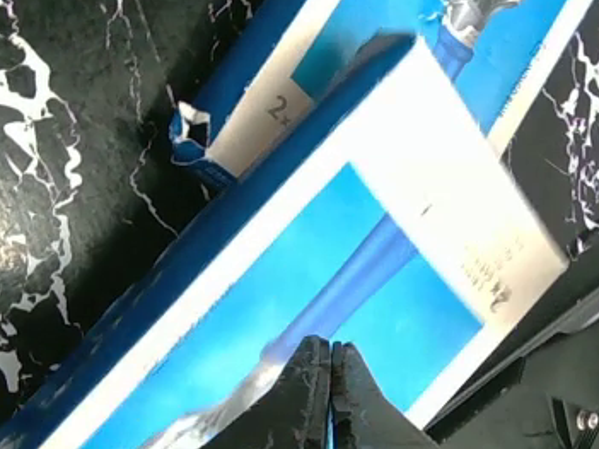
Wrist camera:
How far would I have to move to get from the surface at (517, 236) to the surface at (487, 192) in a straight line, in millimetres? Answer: ~25 mm
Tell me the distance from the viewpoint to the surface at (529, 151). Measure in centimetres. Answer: Depth: 36.5 cm.
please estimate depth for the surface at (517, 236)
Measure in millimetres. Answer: Approximately 243 mm.
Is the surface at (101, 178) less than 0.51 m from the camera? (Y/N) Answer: Y
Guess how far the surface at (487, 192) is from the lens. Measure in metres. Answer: The camera is 0.232 m from the surface at (487, 192).
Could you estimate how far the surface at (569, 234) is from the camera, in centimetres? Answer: I'd estimate 38.7 cm.
